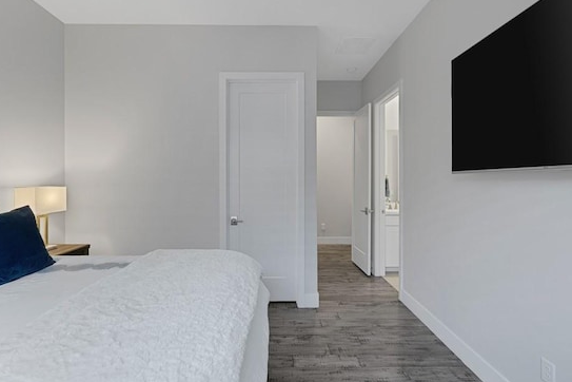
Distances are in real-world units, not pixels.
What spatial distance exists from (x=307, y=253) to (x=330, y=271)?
61.0 inches

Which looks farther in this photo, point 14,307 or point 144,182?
point 144,182

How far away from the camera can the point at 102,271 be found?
6.30 feet

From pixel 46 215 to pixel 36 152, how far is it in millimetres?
603

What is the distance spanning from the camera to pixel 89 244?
3316mm

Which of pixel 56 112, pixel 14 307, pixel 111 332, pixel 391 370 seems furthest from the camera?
pixel 56 112

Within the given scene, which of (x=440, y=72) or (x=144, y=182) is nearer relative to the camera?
(x=440, y=72)

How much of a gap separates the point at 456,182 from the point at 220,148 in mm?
2129

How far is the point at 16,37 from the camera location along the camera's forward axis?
8.89ft

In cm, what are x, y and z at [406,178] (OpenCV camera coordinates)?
(123, -13, 349)

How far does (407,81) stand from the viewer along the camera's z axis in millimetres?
3370

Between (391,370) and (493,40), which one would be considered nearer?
(493,40)

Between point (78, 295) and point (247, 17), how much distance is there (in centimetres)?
281

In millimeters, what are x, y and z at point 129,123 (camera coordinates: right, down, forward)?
(-1580, -675, 3350)

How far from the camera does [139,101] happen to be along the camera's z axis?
3.35 metres

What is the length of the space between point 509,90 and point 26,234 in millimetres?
2725

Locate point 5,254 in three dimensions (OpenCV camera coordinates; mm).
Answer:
(-1437, 326, 1716)

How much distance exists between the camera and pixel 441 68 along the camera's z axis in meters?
2.63

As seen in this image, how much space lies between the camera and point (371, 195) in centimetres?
447

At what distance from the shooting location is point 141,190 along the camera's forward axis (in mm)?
3376

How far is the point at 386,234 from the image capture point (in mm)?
4550

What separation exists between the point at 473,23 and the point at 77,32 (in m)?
3.54

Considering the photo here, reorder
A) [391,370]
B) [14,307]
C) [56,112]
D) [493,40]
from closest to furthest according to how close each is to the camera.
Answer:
[14,307]
[493,40]
[391,370]
[56,112]
